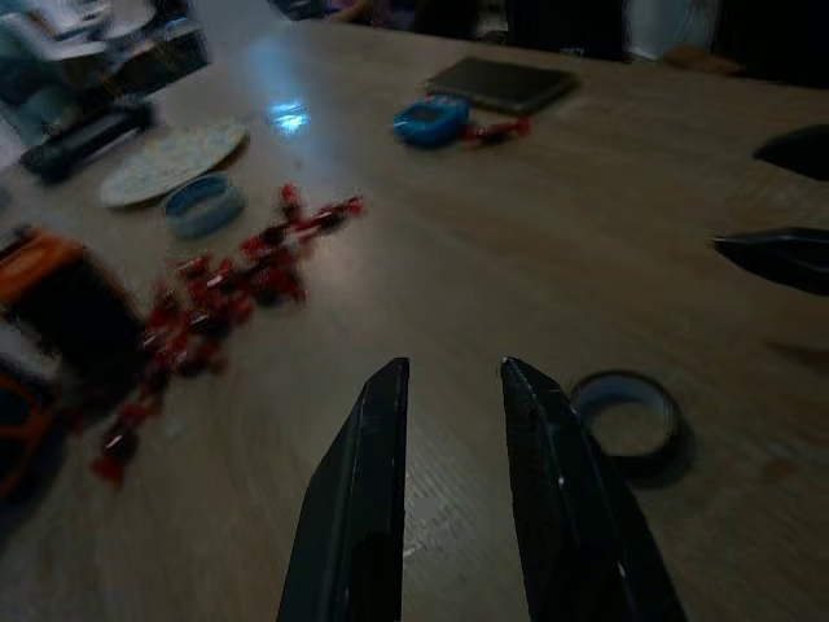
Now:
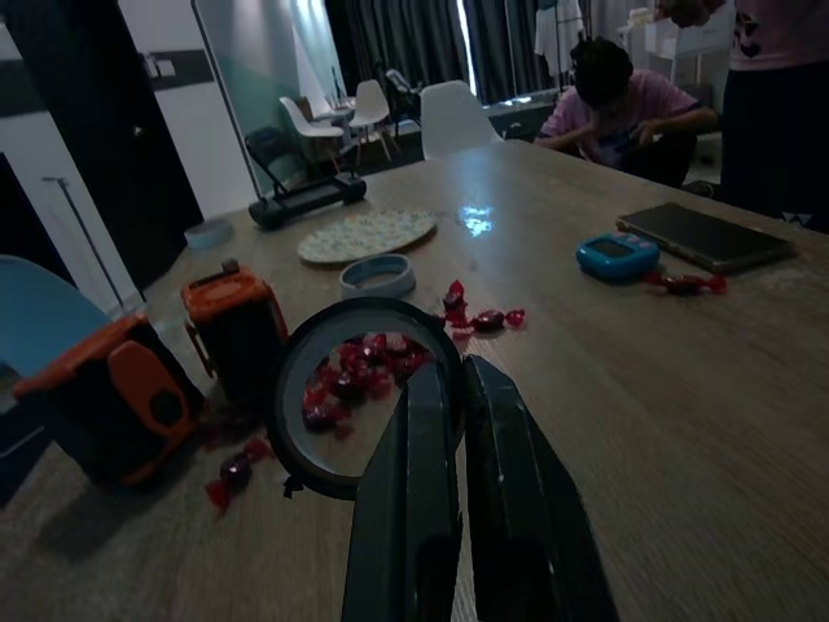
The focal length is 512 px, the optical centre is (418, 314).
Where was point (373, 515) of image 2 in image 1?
on the gripper
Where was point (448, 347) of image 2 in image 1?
on the gripper
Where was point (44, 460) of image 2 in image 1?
out of view
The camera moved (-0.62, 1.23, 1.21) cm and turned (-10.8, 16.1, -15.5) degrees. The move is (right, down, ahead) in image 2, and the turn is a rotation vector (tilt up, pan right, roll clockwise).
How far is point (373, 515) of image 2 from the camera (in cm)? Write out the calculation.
Same point in image 1: it moves with the camera, so can't triangulate
Depth ≈ 6.9 cm
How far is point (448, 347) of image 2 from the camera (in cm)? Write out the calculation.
Same point in image 1: it moves with the camera, so can't triangulate
Depth ≈ 10.9 cm
